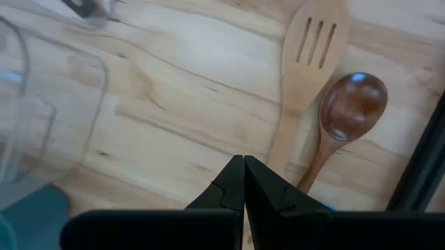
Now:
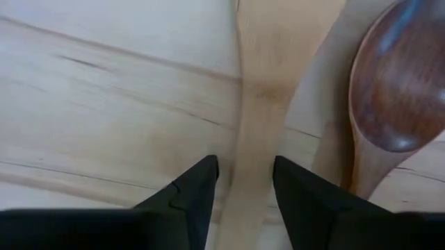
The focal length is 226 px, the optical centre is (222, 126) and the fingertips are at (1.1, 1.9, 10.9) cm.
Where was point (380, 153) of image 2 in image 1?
[333, 140]
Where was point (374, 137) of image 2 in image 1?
[330, 133]
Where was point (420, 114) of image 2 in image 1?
[351, 125]
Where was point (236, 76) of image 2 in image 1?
[279, 102]
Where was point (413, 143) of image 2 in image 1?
[349, 138]
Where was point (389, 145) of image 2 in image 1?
[337, 137]
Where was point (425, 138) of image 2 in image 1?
[355, 136]
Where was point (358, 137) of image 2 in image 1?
[323, 132]
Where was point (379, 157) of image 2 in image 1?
[332, 142]
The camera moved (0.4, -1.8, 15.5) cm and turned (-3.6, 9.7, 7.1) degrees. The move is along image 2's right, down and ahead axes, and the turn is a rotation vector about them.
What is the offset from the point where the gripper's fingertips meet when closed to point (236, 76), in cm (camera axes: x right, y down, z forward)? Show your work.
In image 1: (279, 102)
Lens distortion: small
Corrected for the turn = (279, 102) rotated by (3.6, -9.7, -7.1) degrees = (236, 84)
Parallax in y = 84 − 76 = 8 px, too small to triangulate
Depth ≈ 9.5 cm
Right of the camera = (x − centre x) × depth ÷ focal length = (236 − 222) × 9.5 ÷ 226 = 0.6 cm
Down from the camera = (y − centre y) × depth ÷ focal length = (76 − 126) × 9.5 ÷ 226 = -2.1 cm
Offset = (right, down, depth) − fingertips = (0.6, -2.1, 9.5) − (1.1, 1.9, 10.9) = (-0.5, -4.0, -1.4) cm
If I closed now, would that point be between the fingertips? no
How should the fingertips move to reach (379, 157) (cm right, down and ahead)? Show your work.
In image 1: (332, 142)
Lens distortion: small
Corrected for the turn = (332, 142) rotated by (3.6, -9.7, -7.1) degrees = (288, 117)
Parallax in x = 288 − 379 = -91 px
Pixels from centre = 288 − 222 = 66 px
Depth = (focal length × move right − pixels from centre × move ahead) ÷ parallax = (226 × 0.4 − 66 × 15.5) ÷ (-91) = (90.4 − 1023) ÷ (-91) = -932.6 ÷ (-91) = 10.2 cm
Right of the camera ≈ 7.2 cm
Down from the camera ≈ 1.5 cm
Offset = (right, down, depth) − fingertips = (7.2, 1.5, 10.2) − (1.1, 1.9, 10.9) = (6.1, -0.4, -0.7) cm
If I closed now, would that point be between the fingertips? no
